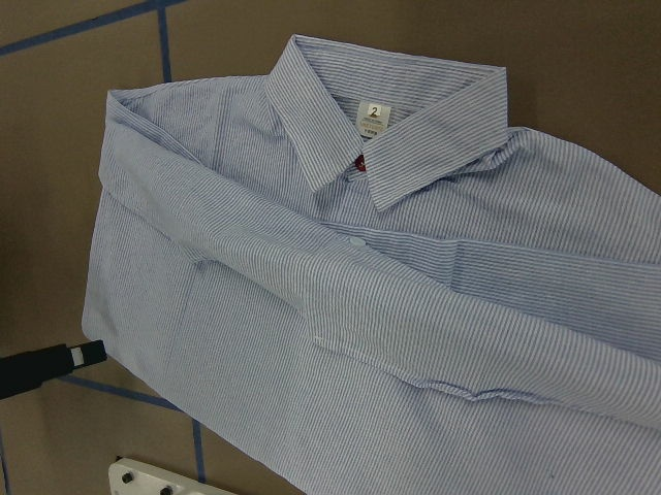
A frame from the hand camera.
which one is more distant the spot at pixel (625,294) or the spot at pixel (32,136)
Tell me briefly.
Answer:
That's the spot at pixel (32,136).
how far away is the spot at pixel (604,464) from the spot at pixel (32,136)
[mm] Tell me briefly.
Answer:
I get 620 millimeters.
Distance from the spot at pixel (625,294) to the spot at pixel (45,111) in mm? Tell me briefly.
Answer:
573 millimeters or so.
